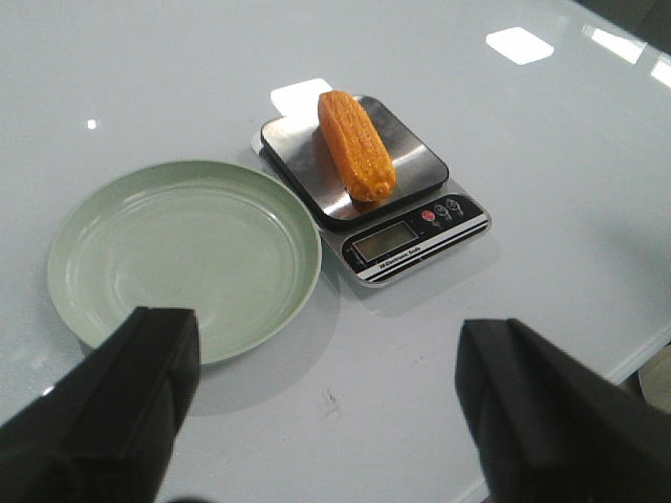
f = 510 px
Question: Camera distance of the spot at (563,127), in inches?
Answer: 23.9 in

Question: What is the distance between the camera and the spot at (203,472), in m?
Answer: 0.318 m

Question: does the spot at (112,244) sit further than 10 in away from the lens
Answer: yes

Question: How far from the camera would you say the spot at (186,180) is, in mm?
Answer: 457 mm

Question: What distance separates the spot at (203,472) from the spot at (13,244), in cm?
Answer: 24.3 cm

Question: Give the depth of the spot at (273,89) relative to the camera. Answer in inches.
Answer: 23.4 in

